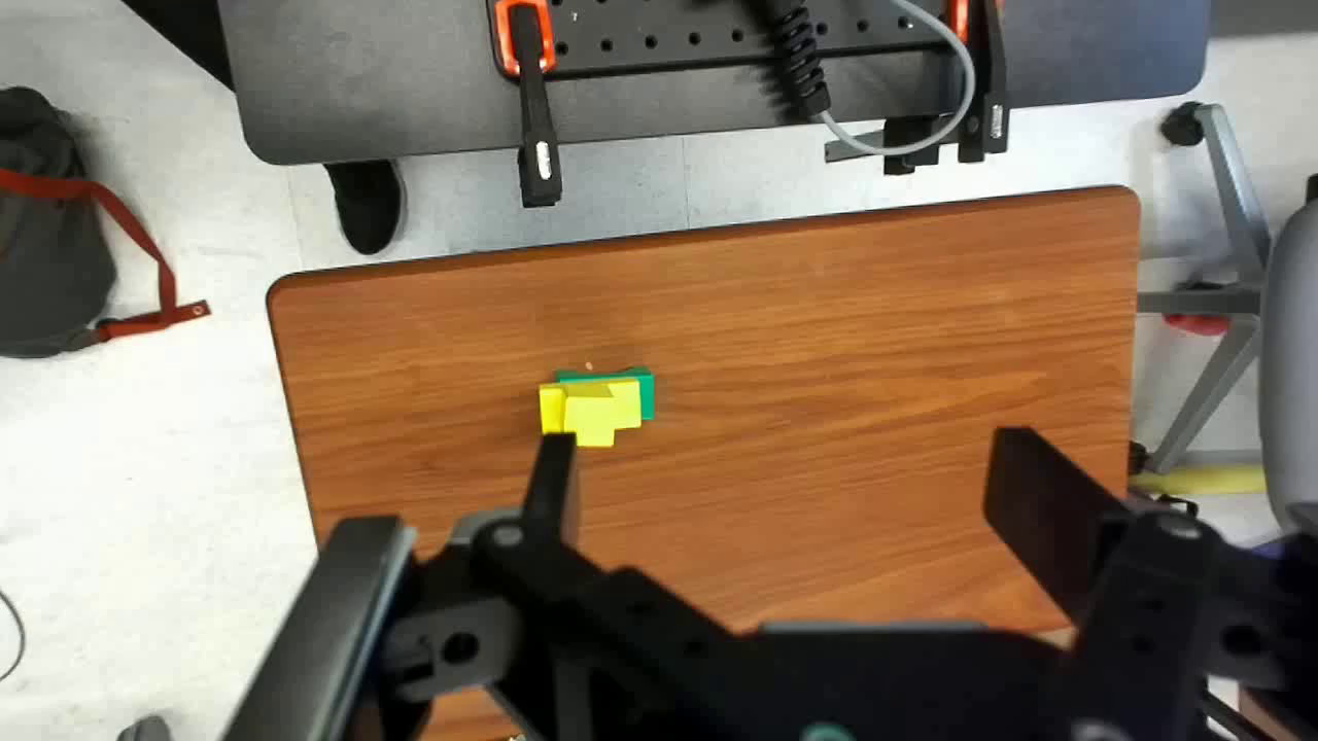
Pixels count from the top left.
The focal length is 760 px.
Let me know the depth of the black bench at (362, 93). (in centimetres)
About 45.3 cm.
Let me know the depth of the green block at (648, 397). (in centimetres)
About 49.1 cm.
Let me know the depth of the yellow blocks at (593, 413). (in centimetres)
About 45.5 cm.
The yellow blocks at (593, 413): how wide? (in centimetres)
The yellow blocks at (593, 413): about 4.0 cm.
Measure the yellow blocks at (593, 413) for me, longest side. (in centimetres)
6.4 cm.
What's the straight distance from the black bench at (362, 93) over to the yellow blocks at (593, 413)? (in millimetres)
Around 236 mm.
